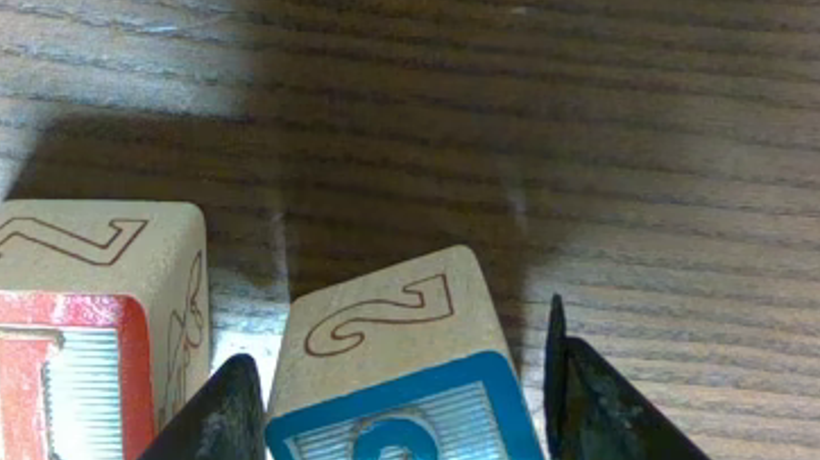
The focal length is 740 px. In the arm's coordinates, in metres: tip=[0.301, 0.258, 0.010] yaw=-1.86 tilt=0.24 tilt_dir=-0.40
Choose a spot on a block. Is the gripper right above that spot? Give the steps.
Block: pixel (402, 436)
Spot straight below the gripper: (390, 416)
Offset right in the picture ≈ 0.002 m
Offset up in the picture ≈ 0.005 m, after correcting for the viewing angle (in raw pixels, the point is below the landing spot)
Picture right, in the arm's axes = (cos(yaw), sin(yaw)) = (cos(-1.86), sin(-1.86)) = (-0.285, -0.958)
Picture up, in the arm's axes = (-sin(yaw), cos(yaw)) = (0.958, -0.285)
Move = offset right * picture right + offset up * picture up = 0.002 * (-0.285, -0.958) + 0.005 * (0.958, -0.285) = (0.004, -0.003) m
New position = tip + move = (0.301, 0.258) + (0.004, -0.003) = (0.305, 0.255) m
Distance to move = sqrt(0.004^2 + (-0.003)^2) = 0.005 m
Lined up (within 0.02 m)? 0.005 < 0.02, so yes
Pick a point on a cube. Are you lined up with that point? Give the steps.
Cube: pixel (39, 327)
Spot straight below the gripper: (390, 416)
Offset right in the picture ≈ -0.037 m
Offset up in the picture ≈ 0.017 m
Picture right, in the arm's axes = (cos(yaw), sin(yaw)) = (cos(-1.86), sin(-1.86)) = (-0.285, -0.958)
Picture up, in the arm's axes = (-sin(yaw), cos(yaw)) = (0.958, -0.285)
Move = offset right * picture right + offset up * picture up = -0.037 * (-0.285, -0.958) + 0.017 * (0.958, -0.285) = (0.027, 0.031) m
New position = tip + move = (0.301, 0.258) + (0.027, 0.031) = (0.328, 0.289) m
Distance to move = sqrt(0.027^2 + 0.031^2) = 0.041 m
Lined up (within 0.02 m)? 0.041 >= 0.02, so no
